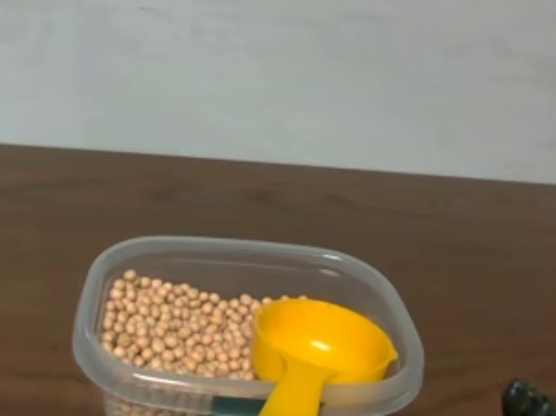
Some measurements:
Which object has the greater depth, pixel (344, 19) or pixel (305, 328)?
pixel (344, 19)
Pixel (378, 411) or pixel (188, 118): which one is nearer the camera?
pixel (378, 411)
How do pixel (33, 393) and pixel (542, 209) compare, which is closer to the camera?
pixel (33, 393)
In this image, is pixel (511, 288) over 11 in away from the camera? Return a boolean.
true
